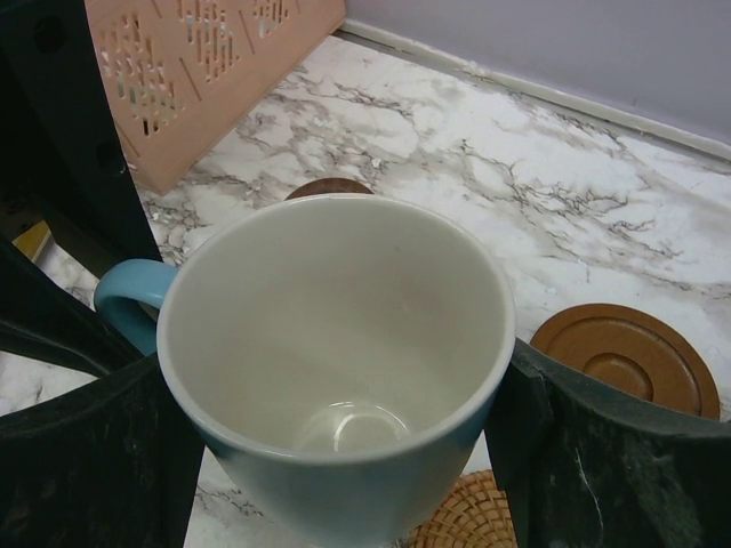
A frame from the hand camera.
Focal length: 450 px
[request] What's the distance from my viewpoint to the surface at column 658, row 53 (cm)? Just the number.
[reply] 37
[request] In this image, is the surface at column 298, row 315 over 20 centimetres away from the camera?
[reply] No.
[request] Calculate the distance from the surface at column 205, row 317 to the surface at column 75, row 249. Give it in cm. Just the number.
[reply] 6
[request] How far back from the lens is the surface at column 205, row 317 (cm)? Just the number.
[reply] 12
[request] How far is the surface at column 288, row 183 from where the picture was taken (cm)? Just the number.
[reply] 41
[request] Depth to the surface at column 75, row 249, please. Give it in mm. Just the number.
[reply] 143
